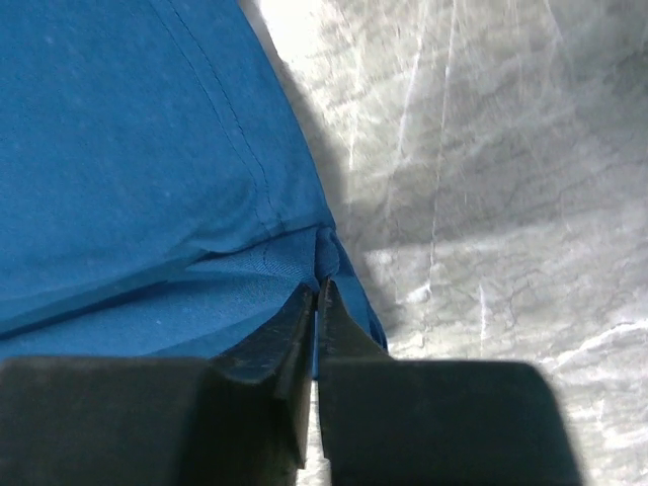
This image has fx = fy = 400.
Tell me the distance between the surface at (77, 261) and the surface at (262, 68). Answer in mm. Format: JSON
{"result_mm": 119}
Looking at this photo, is the surface at (317, 67) farther from the camera than the surface at (135, 212)? Format: JSON
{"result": false}
What's the length of the vector from the surface at (135, 212) to the surface at (75, 277)? Answer in mm. Format: JSON
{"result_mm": 49}
Between the surface at (416, 353) and the surface at (93, 112), how far is it? Answer in mm. Format: JSON
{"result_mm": 167}
